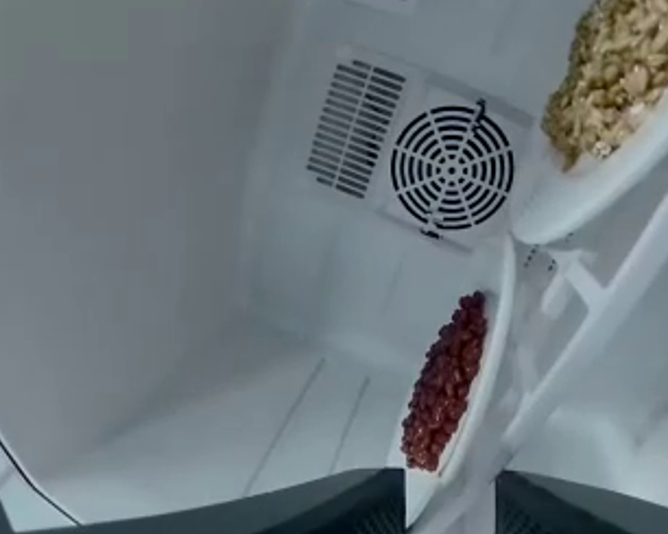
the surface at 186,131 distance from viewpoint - 18.5 cm
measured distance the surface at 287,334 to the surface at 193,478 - 13.7 cm
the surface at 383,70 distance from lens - 20.8 cm
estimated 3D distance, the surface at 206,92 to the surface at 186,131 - 2.4 cm
